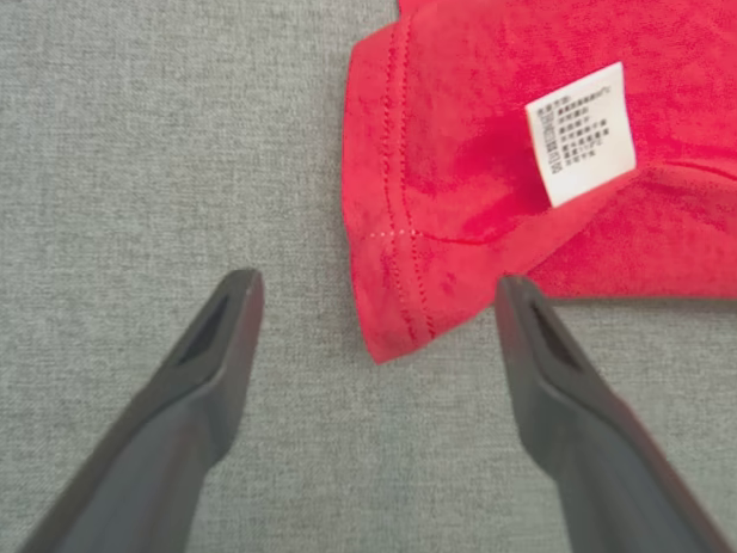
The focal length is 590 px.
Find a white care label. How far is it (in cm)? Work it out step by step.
Position in the image: (581, 128)
Edge pixels: (536, 157), (626, 115)
Size in pixels = √((626 - 536)² + (157 - 115)²) = 99 px
Real size ≈ 2.5 cm
Depth = focal length · real size / size in pixels = 590 · 2.5 / 99 = 14.9 cm
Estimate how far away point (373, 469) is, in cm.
16.7
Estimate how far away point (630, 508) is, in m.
0.07
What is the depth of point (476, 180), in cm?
16.6
